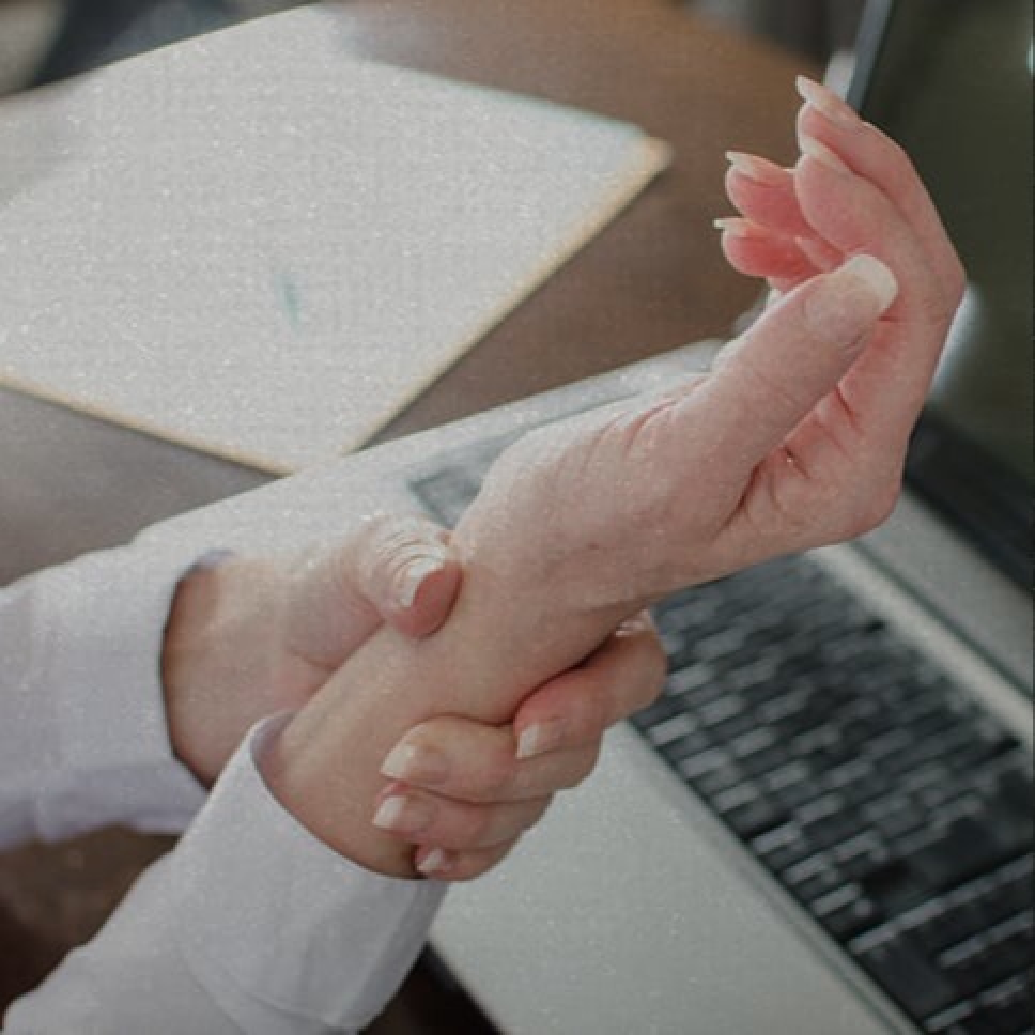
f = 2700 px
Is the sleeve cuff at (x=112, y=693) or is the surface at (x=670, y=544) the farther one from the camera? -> the sleeve cuff at (x=112, y=693)
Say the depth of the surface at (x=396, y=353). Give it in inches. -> 30.7 inches
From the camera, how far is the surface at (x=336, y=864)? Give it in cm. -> 78.1 centimetres
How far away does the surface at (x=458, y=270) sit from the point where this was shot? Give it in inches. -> 31.5 inches
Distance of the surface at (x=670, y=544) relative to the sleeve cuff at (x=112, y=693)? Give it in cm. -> 22.7 centimetres
